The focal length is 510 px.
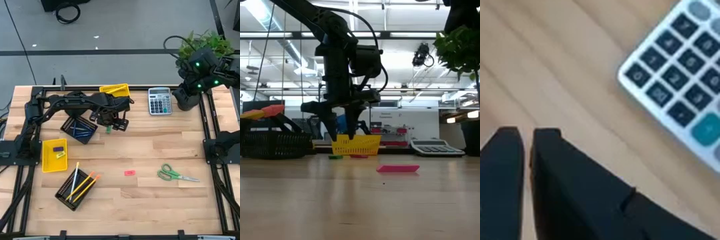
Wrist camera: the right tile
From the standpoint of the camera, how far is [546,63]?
43.1cm

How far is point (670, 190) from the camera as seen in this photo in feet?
1.363

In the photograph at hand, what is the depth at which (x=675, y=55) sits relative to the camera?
16.09 inches

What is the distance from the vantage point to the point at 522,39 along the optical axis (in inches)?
17.10

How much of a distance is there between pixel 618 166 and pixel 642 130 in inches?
1.36

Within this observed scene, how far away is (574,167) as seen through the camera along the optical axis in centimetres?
8.6

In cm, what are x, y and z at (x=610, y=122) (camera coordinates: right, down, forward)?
(0.6, 0.1, 42.3)

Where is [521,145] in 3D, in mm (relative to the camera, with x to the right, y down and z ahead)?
(-15, 5, 96)

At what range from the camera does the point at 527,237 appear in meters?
0.414

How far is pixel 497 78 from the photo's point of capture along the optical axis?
43.2cm

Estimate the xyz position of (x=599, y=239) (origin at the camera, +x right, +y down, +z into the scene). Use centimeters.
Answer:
(-0.1, 1.5, 6.7)

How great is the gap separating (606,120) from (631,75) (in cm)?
4.2

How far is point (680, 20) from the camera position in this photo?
0.406 metres

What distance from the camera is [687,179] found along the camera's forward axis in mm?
416

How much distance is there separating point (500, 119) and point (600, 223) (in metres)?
0.368
